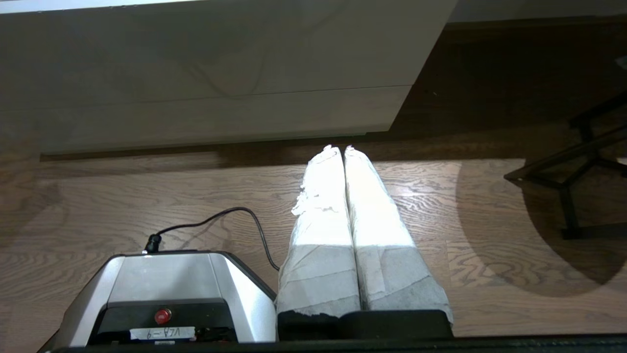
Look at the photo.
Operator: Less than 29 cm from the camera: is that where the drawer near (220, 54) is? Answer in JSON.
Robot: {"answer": false}
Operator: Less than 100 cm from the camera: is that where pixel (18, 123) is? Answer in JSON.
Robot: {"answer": true}
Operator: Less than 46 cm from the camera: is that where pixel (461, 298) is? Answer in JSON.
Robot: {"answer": false}
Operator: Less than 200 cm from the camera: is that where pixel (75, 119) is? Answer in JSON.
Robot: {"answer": true}
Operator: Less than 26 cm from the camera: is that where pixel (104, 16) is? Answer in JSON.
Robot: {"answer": false}
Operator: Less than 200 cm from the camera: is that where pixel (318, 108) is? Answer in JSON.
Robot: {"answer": true}
